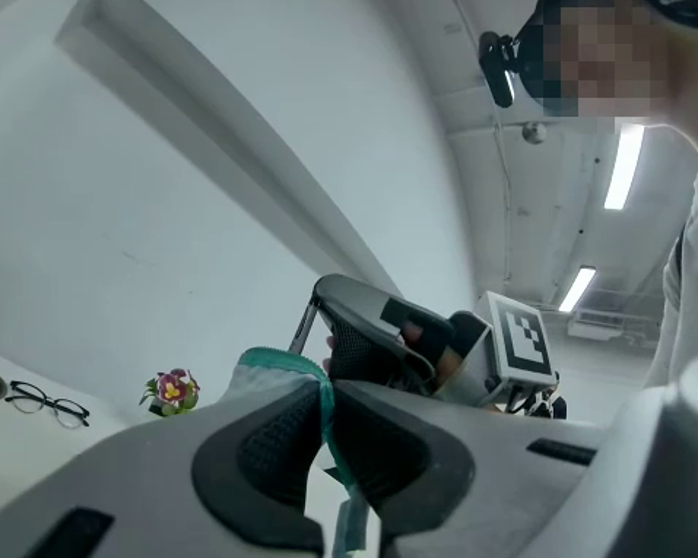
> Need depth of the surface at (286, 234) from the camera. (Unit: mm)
The surface at (286, 234) has a depth from the camera of 737 mm.
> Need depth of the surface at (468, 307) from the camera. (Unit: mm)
The surface at (468, 307) has a depth from the camera of 3070 mm.
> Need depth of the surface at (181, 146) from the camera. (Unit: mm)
The surface at (181, 146) has a depth from the camera of 428 mm.
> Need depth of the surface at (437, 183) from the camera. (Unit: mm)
The surface at (437, 183) has a depth from the camera of 1503 mm.
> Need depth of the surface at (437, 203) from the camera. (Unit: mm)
The surface at (437, 203) has a depth from the camera of 1518 mm.
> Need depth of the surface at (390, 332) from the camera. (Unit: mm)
The surface at (390, 332) has a depth from the camera of 144 mm.
